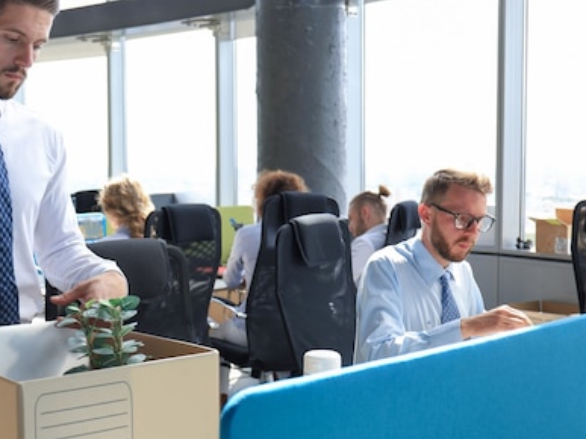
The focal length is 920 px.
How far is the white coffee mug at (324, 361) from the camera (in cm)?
141.7
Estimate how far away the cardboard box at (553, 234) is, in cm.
622.3
